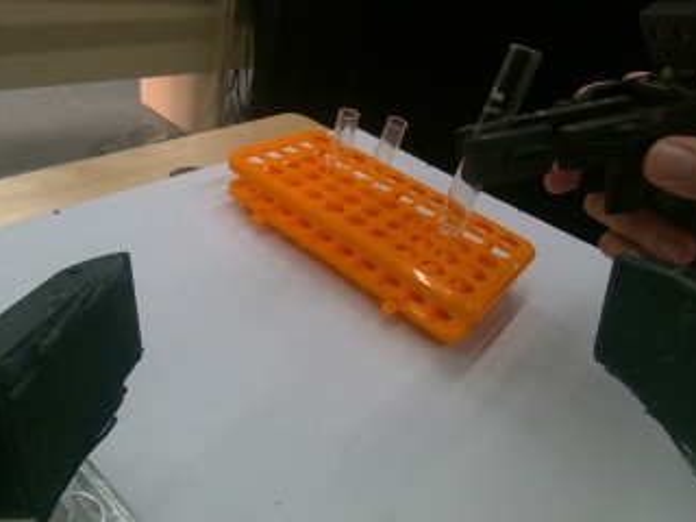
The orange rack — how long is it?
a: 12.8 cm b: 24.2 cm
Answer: b
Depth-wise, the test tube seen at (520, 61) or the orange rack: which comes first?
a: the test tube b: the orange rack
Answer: a
